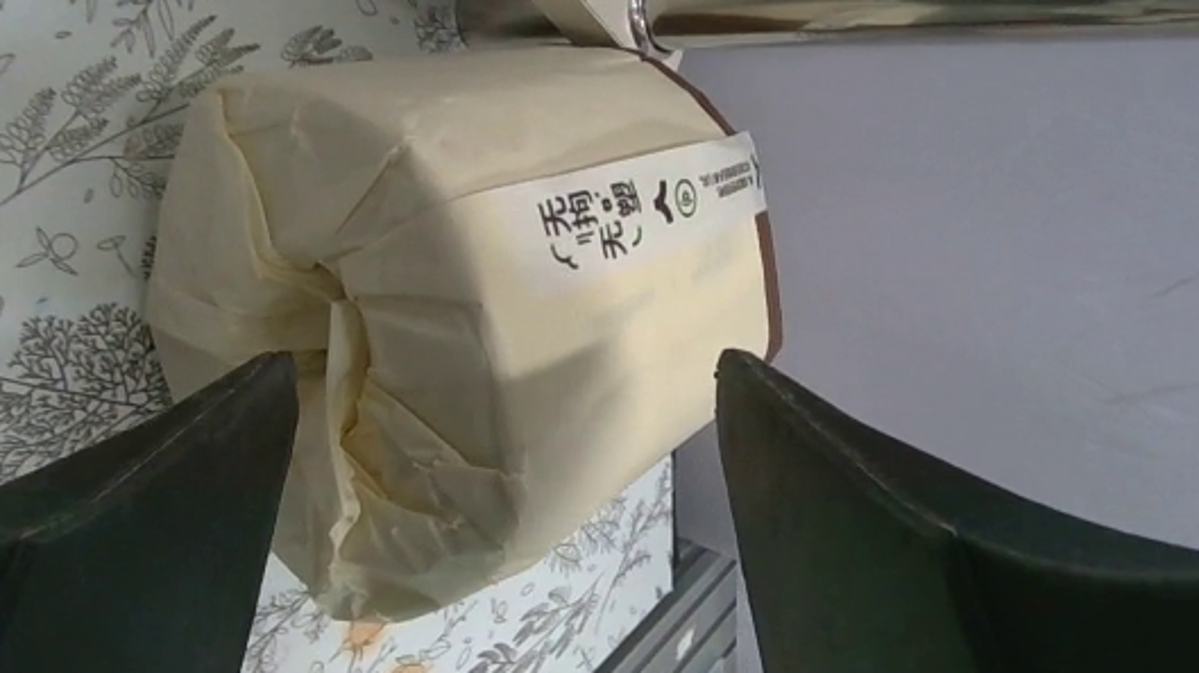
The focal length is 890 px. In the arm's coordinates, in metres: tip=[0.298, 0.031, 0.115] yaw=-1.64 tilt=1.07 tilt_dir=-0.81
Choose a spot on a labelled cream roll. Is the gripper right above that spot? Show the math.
Labelled cream roll: pixel (502, 254)
Going straight down, the gripper lands at: (502, 373)
Offset right in the picture ≈ 0.001 m
Offset up in the picture ≈ 0.020 m
Picture right, in the arm's axes = (cos(yaw), sin(yaw)) = (cos(-1.64), sin(-1.64)) = (-0.069, -0.998)
Picture up, in the arm's axes = (-sin(yaw), cos(yaw)) = (0.998, -0.069)
Move = offset right × picture right + offset up × picture up = 0.001 × (-0.069, -0.998) + 0.020 × (0.998, -0.069) = (0.020, -0.002) m
Target = tip + move = (0.298, 0.031) + (0.020, -0.002) = (0.318, 0.029) m
Distance to move = √(0.020² + (-0.002)²) = 0.02010 m
Lined up (within 0.02 m)? 0.02010 ≥ 0.02, so no
